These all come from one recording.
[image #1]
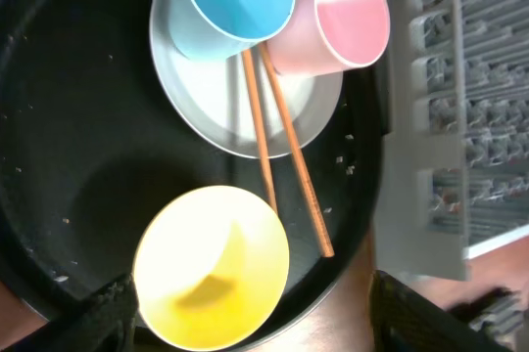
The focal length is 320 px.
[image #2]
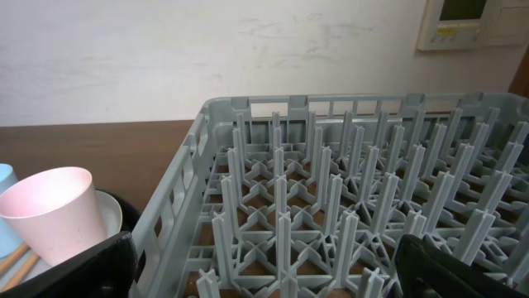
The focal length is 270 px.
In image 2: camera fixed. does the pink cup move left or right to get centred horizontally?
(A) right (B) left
(A)
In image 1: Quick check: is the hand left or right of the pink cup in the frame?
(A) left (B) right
(A)
